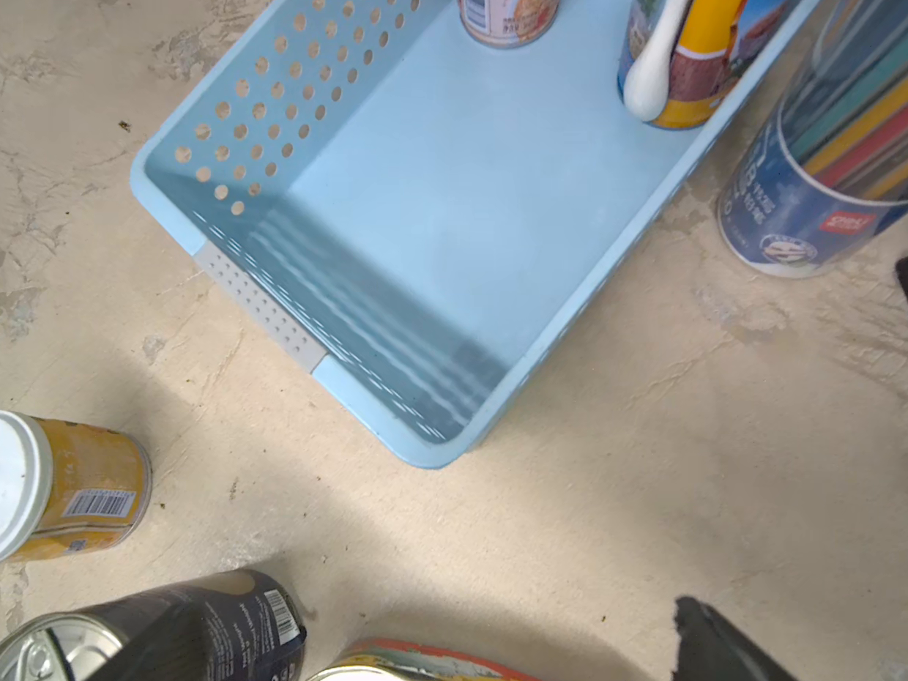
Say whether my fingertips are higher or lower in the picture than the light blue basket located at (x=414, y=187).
lower
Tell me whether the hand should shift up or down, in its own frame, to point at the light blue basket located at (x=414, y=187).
up
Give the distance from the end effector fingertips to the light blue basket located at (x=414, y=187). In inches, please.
~10.3 inches
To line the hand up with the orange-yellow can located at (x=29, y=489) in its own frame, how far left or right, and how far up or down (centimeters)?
18.7 centimeters to the left, 6.2 centimeters down
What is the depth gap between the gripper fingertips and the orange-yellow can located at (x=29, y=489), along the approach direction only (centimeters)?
~11.1 centimeters
